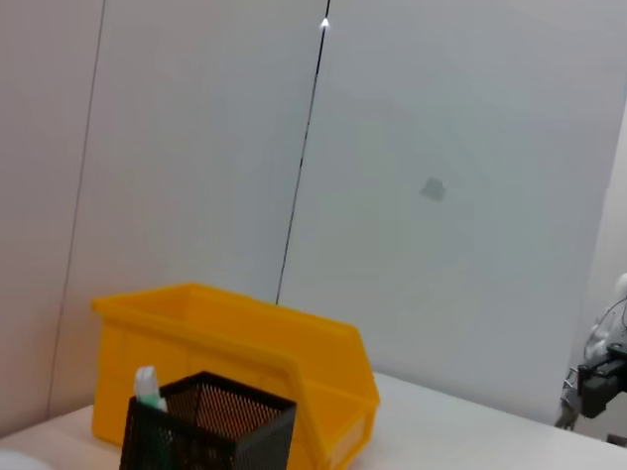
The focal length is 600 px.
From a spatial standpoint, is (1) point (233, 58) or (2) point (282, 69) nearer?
(1) point (233, 58)

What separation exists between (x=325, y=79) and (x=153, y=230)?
0.367 m

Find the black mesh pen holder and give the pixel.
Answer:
(208, 429)

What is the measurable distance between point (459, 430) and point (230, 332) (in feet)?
0.919

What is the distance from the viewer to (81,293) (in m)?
0.545

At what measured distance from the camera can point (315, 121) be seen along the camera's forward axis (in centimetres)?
85.9

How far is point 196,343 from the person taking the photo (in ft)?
1.479

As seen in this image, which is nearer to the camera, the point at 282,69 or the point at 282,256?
the point at 282,69

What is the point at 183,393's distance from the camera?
37.8 centimetres

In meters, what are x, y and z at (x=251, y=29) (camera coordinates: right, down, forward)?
(-0.071, -0.237, 0.700)

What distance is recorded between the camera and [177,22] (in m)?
0.585

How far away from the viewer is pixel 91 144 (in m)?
0.520

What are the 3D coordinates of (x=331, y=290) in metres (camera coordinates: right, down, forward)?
(0.026, 0.079, 0.858)

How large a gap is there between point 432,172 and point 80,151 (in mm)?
456

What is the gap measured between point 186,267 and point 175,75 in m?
0.209

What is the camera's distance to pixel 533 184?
75.5cm

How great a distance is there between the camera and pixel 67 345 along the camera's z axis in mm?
543

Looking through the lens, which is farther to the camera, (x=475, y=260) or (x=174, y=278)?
(x=475, y=260)
